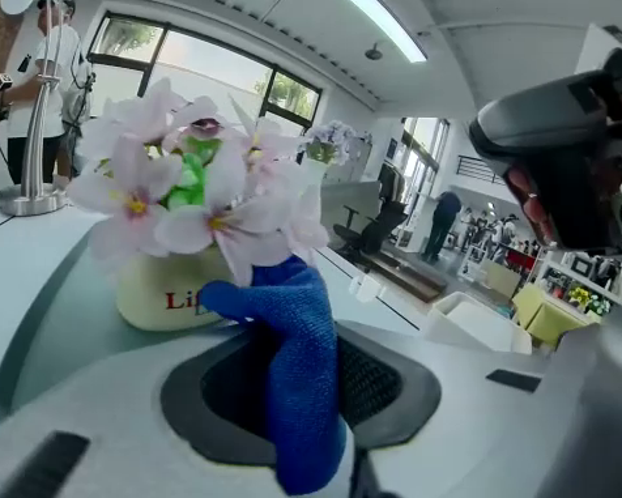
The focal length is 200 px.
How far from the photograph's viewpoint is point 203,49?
1649 millimetres

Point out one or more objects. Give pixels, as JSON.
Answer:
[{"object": "blue cloth", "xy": [299, 374]}, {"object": "flowers", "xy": [194, 171]}, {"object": "cream flower pot", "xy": [170, 292]}]

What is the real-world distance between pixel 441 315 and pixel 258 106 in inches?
131.75

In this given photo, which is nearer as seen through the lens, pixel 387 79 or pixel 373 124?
pixel 387 79

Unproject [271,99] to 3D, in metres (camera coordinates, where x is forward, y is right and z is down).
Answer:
(2.532, -0.604, -2.333)

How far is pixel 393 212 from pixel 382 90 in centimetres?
233.1

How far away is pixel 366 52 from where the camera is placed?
1.501 meters

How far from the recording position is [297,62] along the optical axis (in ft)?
7.131

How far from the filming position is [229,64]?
195.7cm

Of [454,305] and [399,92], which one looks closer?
[454,305]

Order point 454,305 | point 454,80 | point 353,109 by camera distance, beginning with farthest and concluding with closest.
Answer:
point 353,109
point 454,80
point 454,305

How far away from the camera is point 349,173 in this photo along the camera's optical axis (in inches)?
122.94

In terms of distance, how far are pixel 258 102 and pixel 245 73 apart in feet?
1.599

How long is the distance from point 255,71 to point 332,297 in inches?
134.82

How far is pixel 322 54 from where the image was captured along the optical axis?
213.1 centimetres

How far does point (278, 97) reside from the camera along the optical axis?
8.440 ft

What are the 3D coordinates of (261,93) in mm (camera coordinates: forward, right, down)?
(2412, -730, -2378)

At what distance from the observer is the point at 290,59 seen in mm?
2111
